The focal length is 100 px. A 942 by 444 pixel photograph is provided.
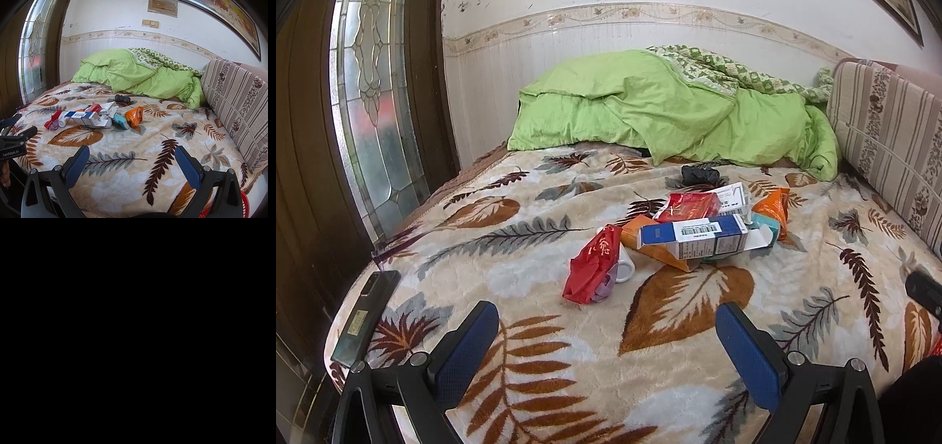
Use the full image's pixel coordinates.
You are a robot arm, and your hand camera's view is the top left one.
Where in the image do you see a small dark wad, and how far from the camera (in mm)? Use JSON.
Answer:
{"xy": [122, 98], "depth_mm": 544}

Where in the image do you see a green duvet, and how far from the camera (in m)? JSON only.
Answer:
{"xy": [134, 75], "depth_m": 0.672}

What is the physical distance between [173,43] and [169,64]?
31.3 cm

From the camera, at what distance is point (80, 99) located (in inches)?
18.84

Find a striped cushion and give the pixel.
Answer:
(234, 104)

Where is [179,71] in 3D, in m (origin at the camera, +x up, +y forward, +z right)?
(0.355, 0.715, 0.383)

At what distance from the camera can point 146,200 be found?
0.160m

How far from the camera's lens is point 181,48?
810 millimetres

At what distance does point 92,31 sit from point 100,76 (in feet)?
2.261

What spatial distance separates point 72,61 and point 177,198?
4.747ft

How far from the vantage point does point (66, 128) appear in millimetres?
304

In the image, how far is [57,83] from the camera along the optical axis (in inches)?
38.67

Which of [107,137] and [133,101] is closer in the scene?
[107,137]

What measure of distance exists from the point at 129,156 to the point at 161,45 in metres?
1.043

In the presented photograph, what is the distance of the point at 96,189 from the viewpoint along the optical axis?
0.166 meters

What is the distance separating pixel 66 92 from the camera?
1.975 ft

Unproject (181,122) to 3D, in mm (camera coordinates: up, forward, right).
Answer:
(-32, 443, 232)

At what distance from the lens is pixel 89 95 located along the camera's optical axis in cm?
60.2

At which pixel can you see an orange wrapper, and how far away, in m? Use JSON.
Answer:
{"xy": [134, 116], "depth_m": 0.368}

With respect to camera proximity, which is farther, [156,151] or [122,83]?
[122,83]

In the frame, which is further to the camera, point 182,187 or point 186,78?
point 186,78
